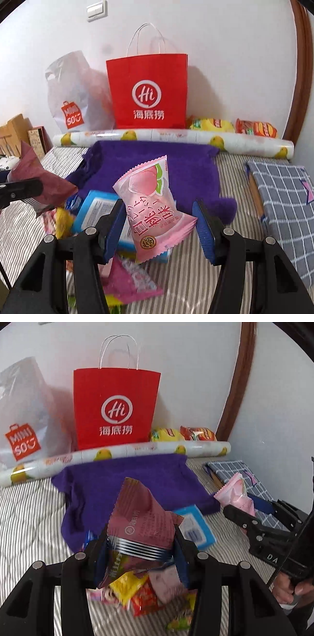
closest to lens, the red paper bag at 115,409 or the white Miniso bag at 22,419: the white Miniso bag
closest to lens, the point at 88,389 or the maroon snack packet at 141,527: the maroon snack packet at 141,527
closest to lens, the point at 52,555 or the point at 150,602: the point at 150,602
closest to lens, the point at 89,571 or the point at 135,562: the point at 89,571
closest to lens, the point at 214,457 or the point at 79,488: the point at 79,488
the maroon snack packet at 141,527 ↔ the white Miniso bag at 22,419 distance: 36 centimetres
